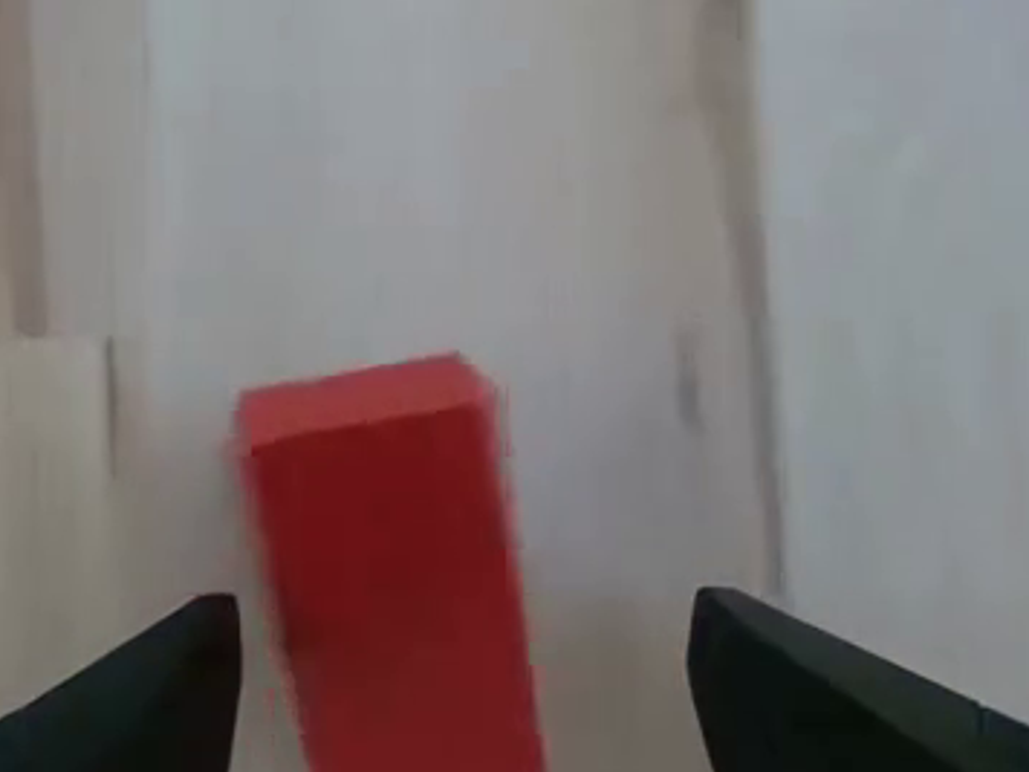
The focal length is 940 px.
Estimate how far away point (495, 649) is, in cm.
10.2
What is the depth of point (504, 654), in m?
0.102
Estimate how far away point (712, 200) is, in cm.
12.8
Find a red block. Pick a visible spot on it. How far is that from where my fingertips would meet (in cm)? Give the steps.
Where the fingertips would meet: pixel (469, 635), depth ≈ 10.9 cm
Red block: pixel (391, 611), depth ≈ 10.0 cm
Ahead = object depth − fingertip depth = 10.0 − 10.9 = -0.9 cm
Right of the fingertips ≈ -0.9 cm
Down from the fingertips ≈ -0.4 cm
Distance = √(ahead² + right² + down²) = √((-0.9)² + (-0.9)² + (-0.4)²) = 1.3 cm
